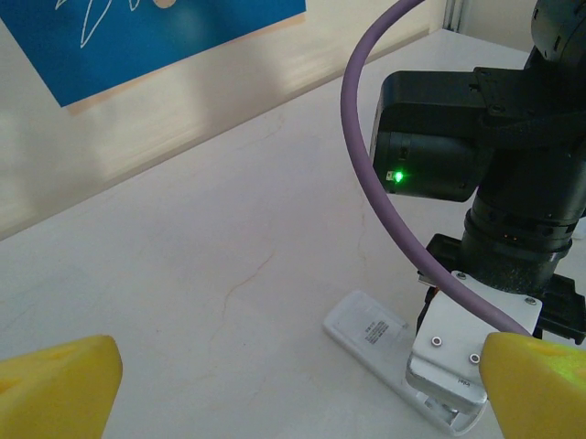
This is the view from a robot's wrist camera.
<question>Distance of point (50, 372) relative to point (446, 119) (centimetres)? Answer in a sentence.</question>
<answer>The vector from point (446, 119) to point (50, 372) has a length of 18.5cm.</answer>
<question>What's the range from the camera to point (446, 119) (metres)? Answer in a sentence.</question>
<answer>In camera coordinates, point (446, 119) has a depth of 0.180m.</answer>
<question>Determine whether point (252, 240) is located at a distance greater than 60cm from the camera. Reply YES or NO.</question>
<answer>NO.</answer>
